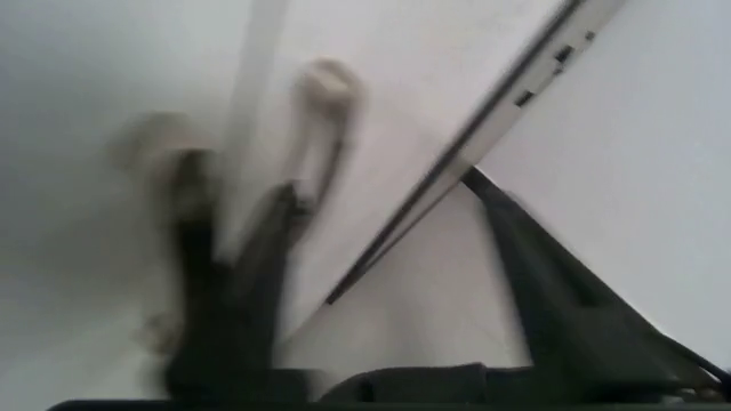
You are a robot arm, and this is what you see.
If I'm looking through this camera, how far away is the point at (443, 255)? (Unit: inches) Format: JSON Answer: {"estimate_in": 39.9}
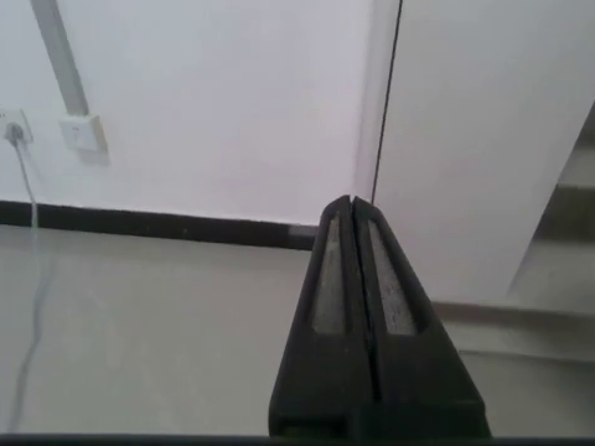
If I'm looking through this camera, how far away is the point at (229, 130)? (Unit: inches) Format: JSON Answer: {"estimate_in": 26.6}
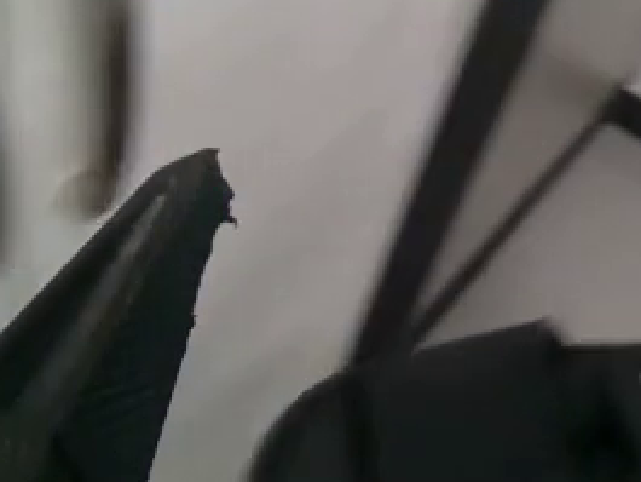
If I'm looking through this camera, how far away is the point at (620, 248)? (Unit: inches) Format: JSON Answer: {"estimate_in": 41.3}
